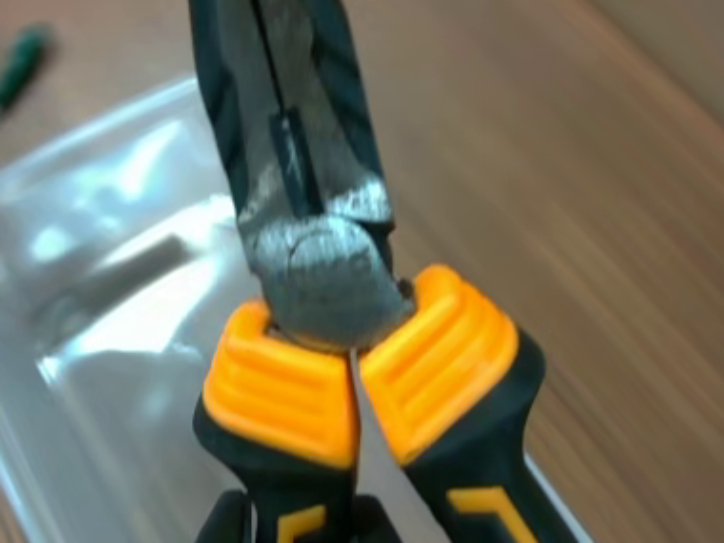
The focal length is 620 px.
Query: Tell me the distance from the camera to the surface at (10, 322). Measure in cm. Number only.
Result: 35.5
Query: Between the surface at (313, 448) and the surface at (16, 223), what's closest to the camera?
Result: surface at (313, 448)
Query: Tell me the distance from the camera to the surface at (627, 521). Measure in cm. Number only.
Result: 34.9
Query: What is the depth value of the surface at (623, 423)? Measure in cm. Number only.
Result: 37.2
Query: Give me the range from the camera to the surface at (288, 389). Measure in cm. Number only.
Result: 7.1
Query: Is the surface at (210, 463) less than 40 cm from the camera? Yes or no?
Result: yes
